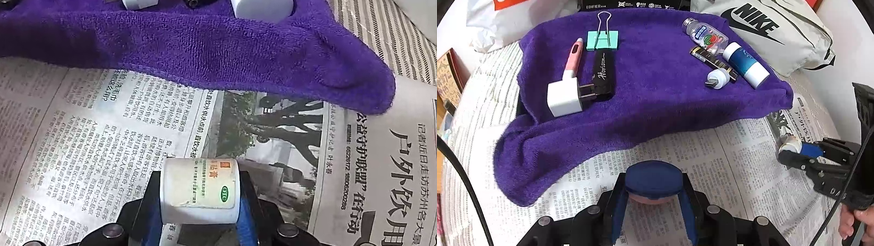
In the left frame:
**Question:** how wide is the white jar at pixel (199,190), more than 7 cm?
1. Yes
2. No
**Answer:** 2

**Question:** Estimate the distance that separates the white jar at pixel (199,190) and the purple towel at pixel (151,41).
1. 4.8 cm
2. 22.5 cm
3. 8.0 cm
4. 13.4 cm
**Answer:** 3

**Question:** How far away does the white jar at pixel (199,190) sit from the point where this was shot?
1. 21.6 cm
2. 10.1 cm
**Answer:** 2

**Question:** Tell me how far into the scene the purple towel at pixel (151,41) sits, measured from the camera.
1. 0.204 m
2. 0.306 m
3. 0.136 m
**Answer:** 3

